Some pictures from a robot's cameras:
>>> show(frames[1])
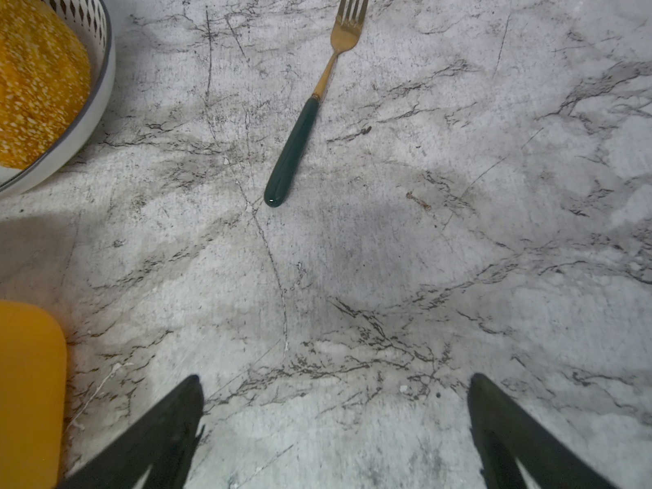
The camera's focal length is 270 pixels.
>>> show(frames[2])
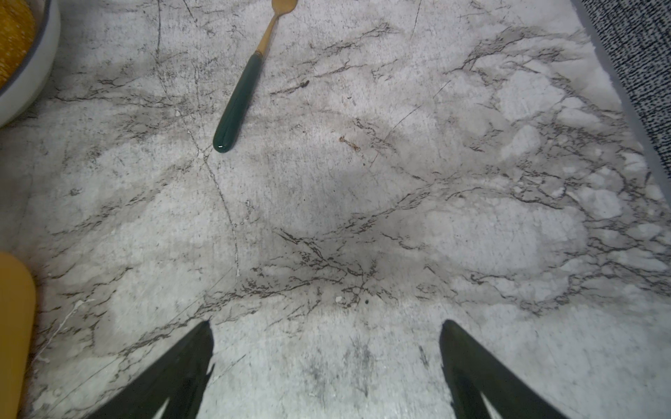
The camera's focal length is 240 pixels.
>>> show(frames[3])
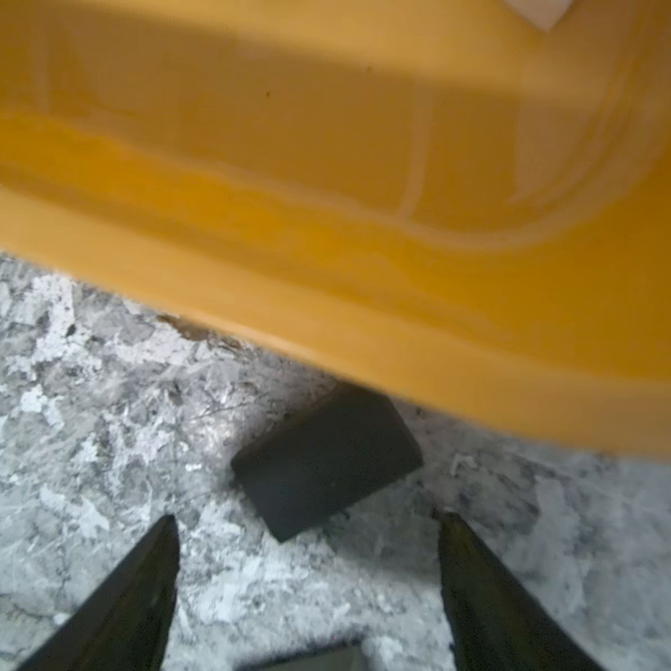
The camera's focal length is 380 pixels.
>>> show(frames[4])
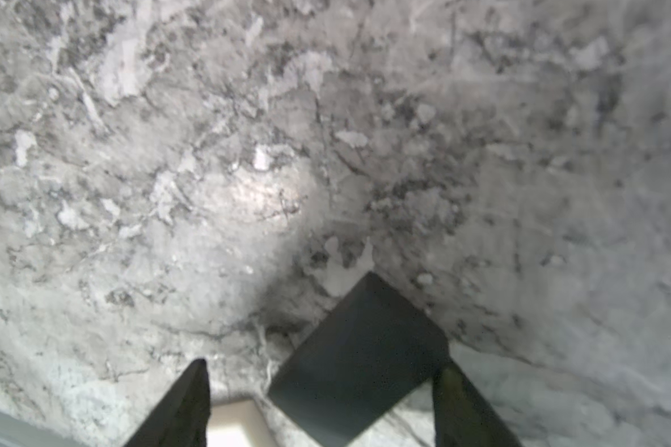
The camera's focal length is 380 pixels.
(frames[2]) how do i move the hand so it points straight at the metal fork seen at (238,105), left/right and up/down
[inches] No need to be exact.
left: 3 in and up: 3 in
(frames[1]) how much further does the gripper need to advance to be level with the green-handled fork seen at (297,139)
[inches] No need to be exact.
around 6 in
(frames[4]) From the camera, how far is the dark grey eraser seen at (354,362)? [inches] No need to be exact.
around 4 in
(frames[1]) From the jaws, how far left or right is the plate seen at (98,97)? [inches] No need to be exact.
left: 7 in
